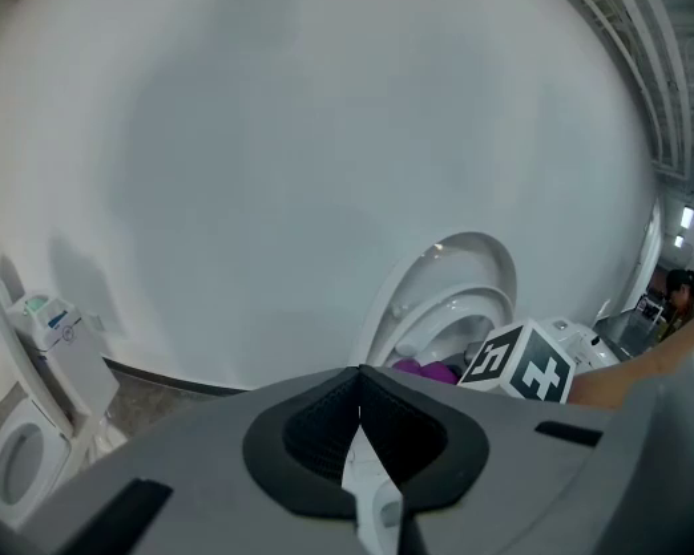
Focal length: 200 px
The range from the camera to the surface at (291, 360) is 818 mm.
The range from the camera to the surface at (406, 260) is 322 mm.
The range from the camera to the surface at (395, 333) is 318 mm.
